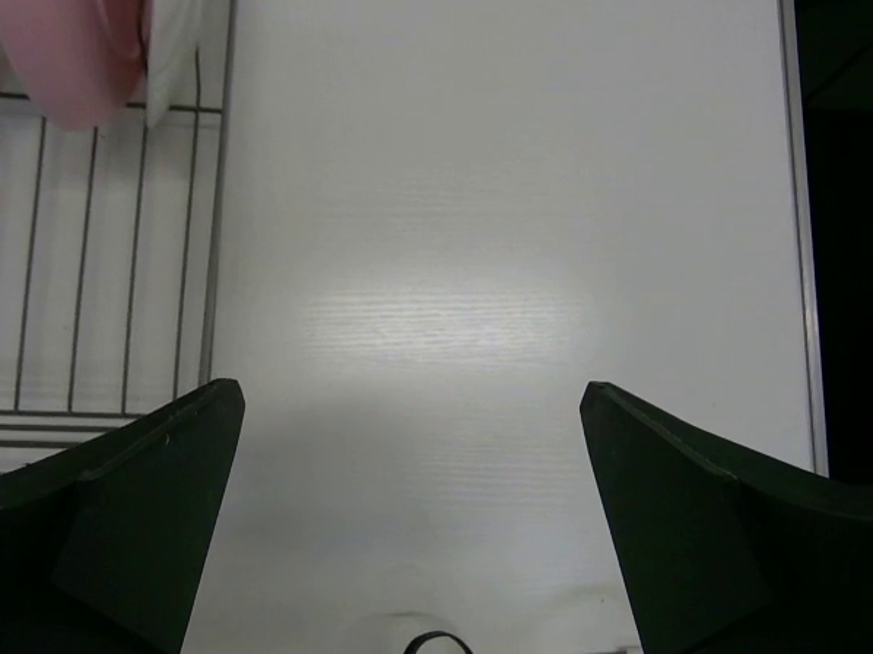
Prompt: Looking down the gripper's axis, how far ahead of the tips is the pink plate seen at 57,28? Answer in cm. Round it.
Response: 16 centimetres

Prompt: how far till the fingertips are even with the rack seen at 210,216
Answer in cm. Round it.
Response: 21 centimetres

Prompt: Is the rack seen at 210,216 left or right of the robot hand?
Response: Left

